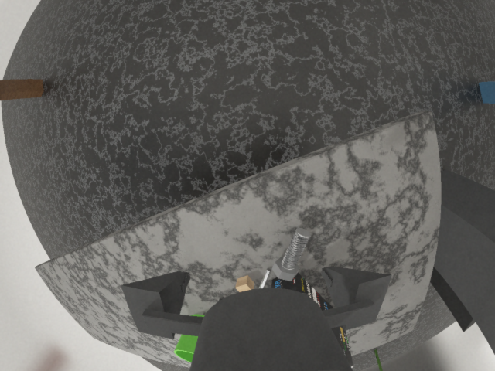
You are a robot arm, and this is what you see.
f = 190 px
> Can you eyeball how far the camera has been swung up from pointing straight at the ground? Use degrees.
Approximately 19°.
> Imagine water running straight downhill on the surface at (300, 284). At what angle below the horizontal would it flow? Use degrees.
Approximately 90°.
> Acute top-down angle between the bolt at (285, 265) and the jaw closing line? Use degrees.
Approximately 75°.
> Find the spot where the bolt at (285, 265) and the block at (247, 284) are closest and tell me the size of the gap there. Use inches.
Approximately 1.8 inches.
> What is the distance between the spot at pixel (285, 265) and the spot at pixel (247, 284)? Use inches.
Approximately 2.7 inches.
